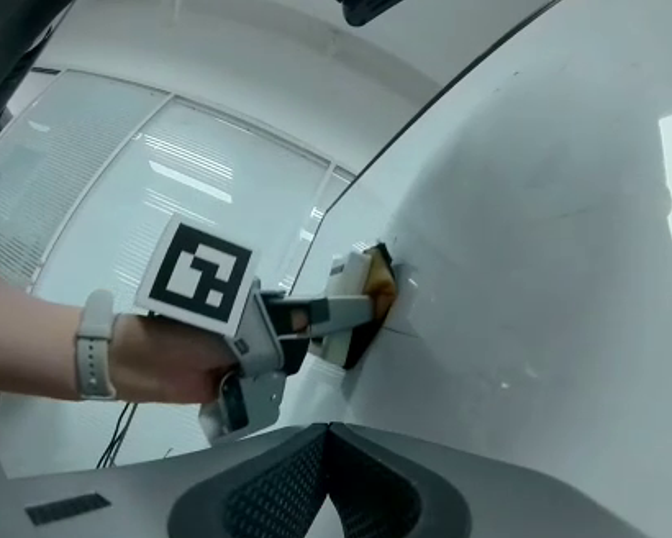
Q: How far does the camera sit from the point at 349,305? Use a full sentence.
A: In camera coordinates, the point at 349,305 has a depth of 21 cm.
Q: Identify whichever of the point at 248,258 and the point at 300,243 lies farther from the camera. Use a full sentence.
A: As for the point at 248,258 and the point at 300,243, the farther away is the point at 300,243.
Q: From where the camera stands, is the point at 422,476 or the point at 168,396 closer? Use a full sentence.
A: From the camera's viewpoint, the closer of the point at 422,476 and the point at 168,396 is the point at 422,476.
